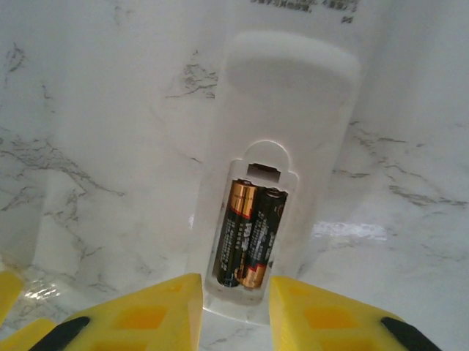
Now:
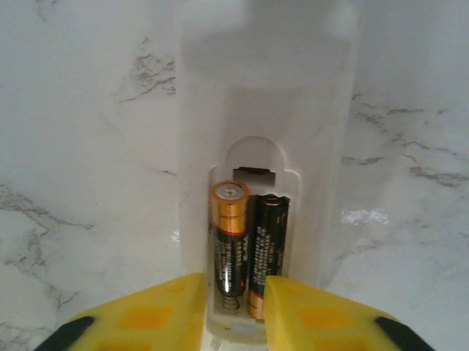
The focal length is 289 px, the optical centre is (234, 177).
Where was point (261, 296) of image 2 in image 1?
[253, 268]
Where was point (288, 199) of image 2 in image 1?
[286, 194]
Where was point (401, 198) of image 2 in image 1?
[379, 209]
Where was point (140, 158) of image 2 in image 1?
[174, 144]
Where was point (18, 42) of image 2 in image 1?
[94, 38]
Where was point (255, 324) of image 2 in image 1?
[243, 290]
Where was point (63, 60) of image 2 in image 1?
[126, 57]
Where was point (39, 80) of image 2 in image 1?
[104, 70]
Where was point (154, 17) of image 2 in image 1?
[206, 36]
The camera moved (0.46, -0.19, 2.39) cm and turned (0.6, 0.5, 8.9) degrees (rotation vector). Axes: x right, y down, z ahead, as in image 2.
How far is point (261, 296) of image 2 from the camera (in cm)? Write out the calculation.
In image 1: (253, 268)
Lens distortion: small
Corrected for the turn = (253, 268) rotated by (-0.6, -0.5, -8.9) degrees = (265, 267)
Parallax in y = 267 − 296 = -29 px
Pixels from centre = 267 − 177 = 90 px
Depth = (focal length × move down − pixels from centre × move ahead) / parallax = (289 × (-0.19) − 90 × 2.39) / (-29) = (-54.91 − 215.1) / (-29) = -270.01 / (-29) = 9.3 cm
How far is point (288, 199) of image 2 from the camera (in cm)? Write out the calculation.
In image 1: (286, 194)
Lens distortion: small
Corrected for the turn = (286, 194) rotated by (-0.6, -0.5, -8.9) degrees = (286, 189)
Parallax in y = 189 − 199 = -10 px
Pixels from centre = 189 − 177 = 12 px
Depth = (focal length × move down − pixels from centre × move ahead) / parallax = (289 × (-0.19) − 12 × 2.39) / (-10) = (-54.91 − 28.68) / (-10) = -83.59 / (-10) = 8.4 cm
